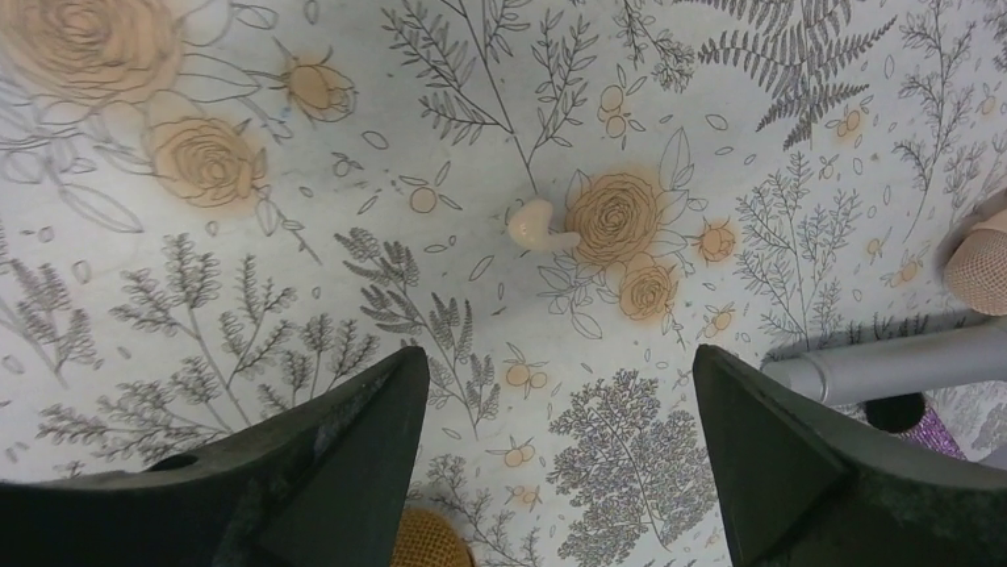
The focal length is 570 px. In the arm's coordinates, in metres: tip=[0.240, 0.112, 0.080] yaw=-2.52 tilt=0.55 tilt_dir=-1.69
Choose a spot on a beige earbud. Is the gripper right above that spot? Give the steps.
Beige earbud: at (527, 226)
Where the gripper would land: (481, 246)
Offset right in the picture ≈ 0.016 m
Offset up in the picture ≈ 0.008 m
Picture right, in the arm's axes = (cos(yaw), sin(yaw)) = (cos(-2.52), sin(-2.52)) = (-0.813, -0.582)
Picture up, in the arm's axes = (-sin(yaw), cos(yaw)) = (0.582, -0.813)
Move = offset right * picture right + offset up * picture up = 0.016 * (-0.813, -0.582) + 0.008 * (0.582, -0.813) = (-0.008, -0.016) m
New position = tip + move = (0.240, 0.112) + (-0.008, -0.016) = (0.232, 0.096) m
Distance to move = sqrt((-0.008)^2 + (-0.016)^2) = 0.018 m
Lined up (within 0.02 m)? 0.018 < 0.02, so yes
